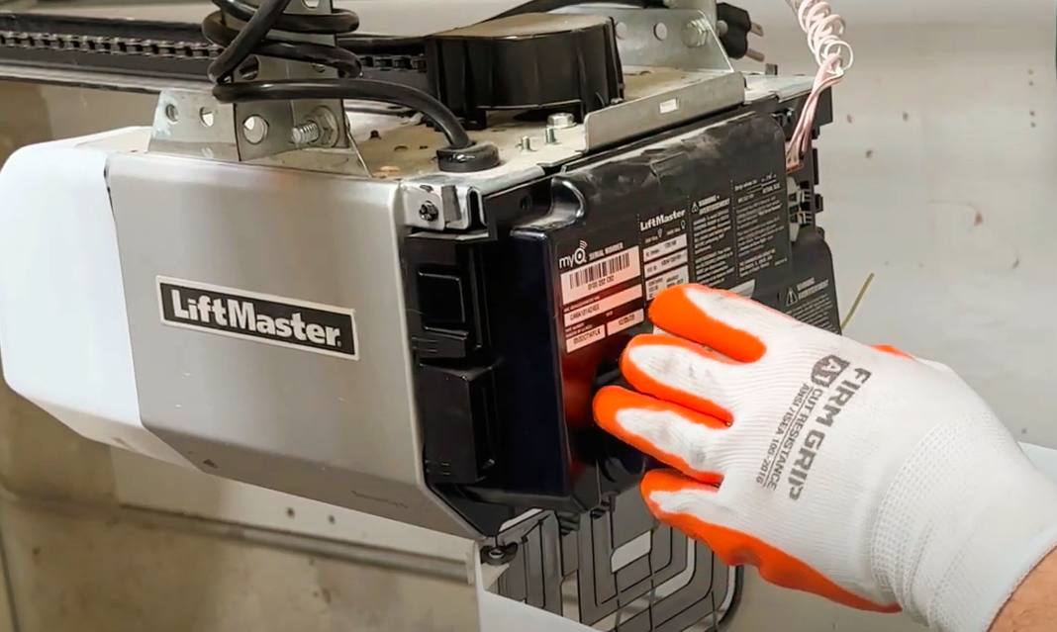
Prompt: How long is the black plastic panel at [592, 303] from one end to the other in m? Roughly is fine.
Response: 0.27

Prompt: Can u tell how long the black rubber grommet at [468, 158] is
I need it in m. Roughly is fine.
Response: 0.03

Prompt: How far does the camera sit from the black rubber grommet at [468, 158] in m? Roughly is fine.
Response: 0.94

